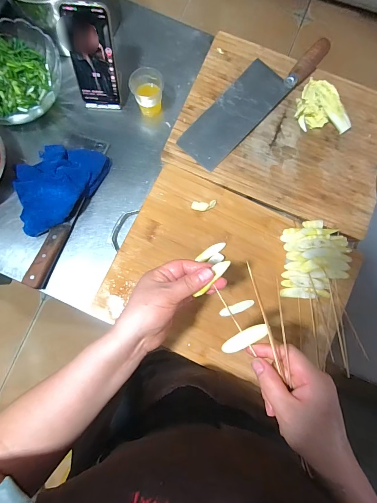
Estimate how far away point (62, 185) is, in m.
0.474
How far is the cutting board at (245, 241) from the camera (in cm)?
48.2
